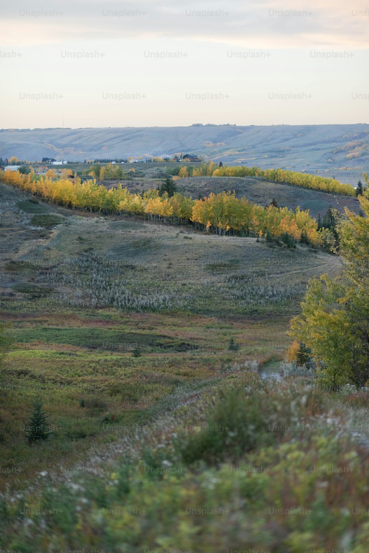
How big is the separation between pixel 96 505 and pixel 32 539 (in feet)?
2.70

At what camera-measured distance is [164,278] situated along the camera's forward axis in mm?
64562

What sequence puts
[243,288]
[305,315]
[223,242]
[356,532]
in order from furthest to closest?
[223,242] → [243,288] → [305,315] → [356,532]

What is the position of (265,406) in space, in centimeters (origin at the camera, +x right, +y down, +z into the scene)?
(119, 191, 655)

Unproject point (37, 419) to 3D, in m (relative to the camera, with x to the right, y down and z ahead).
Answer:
(-4.67, 4.55, 14.22)

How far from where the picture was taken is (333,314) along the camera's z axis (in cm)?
1670

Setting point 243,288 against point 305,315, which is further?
point 243,288

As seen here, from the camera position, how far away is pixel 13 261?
67.8m

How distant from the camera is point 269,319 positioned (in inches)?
2012

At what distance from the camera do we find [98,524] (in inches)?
183

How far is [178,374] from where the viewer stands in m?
24.6

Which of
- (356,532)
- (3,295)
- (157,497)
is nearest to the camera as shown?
(356,532)

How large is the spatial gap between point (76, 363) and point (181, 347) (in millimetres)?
10879

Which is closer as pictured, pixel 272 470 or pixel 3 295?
pixel 272 470

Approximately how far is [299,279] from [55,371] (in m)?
47.3

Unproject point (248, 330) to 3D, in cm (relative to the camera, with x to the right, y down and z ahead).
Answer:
(645, 545, 4503)

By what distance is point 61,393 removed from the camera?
66.0 feet

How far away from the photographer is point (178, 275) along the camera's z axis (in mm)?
65750

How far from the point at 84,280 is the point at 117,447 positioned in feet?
182

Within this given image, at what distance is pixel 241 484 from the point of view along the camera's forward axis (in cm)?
442

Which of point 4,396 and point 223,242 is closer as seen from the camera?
point 4,396

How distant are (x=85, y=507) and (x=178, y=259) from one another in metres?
67.4

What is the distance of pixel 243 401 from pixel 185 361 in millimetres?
22134
